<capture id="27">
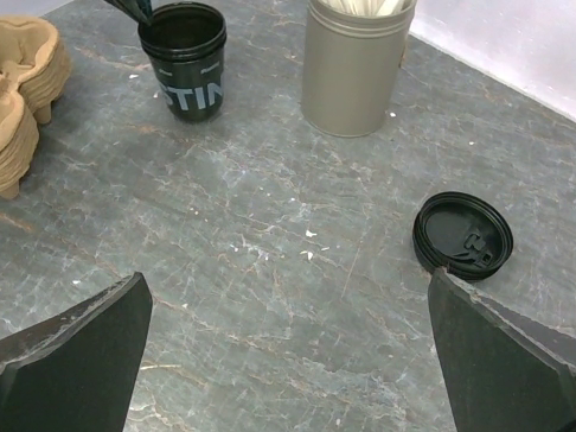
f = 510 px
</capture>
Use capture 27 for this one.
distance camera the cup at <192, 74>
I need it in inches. 20.6 inches
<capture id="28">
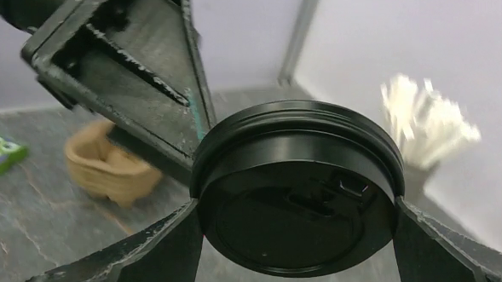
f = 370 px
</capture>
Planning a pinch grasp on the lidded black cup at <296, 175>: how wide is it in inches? 3.2 inches
